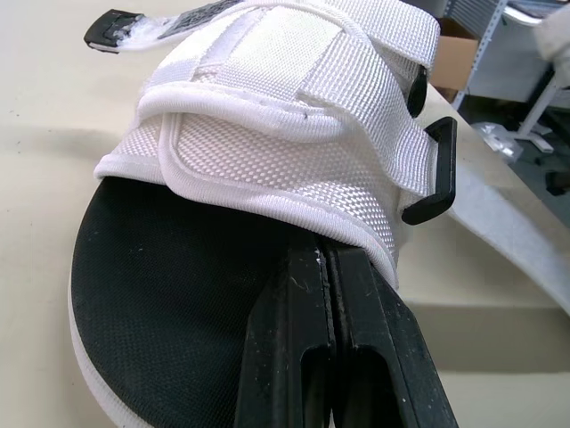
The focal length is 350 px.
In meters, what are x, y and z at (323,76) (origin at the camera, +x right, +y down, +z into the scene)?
(0.010, -0.034, 0.085)

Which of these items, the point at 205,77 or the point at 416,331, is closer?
the point at 416,331

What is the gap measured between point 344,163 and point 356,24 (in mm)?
45

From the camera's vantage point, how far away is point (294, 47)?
91 millimetres

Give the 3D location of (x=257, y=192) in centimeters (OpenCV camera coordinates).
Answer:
(-0.6, -0.5, 7.9)

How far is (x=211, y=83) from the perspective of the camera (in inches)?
3.34

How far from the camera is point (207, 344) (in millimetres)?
81

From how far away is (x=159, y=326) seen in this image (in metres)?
0.083

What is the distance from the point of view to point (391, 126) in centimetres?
9.6

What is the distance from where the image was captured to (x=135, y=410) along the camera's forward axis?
0.070 meters

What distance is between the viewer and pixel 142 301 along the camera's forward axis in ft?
0.288

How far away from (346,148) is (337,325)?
4.4cm

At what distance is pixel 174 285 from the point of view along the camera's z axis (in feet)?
0.304

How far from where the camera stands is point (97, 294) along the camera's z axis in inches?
3.45

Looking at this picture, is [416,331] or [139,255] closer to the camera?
[416,331]

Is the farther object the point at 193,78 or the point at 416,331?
the point at 193,78

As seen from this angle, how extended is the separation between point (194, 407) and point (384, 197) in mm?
68

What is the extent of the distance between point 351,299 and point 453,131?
8.2cm

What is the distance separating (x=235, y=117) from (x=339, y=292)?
0.046 m

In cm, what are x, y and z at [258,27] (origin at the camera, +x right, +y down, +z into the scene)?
(-0.7, -5.3, 9.7)
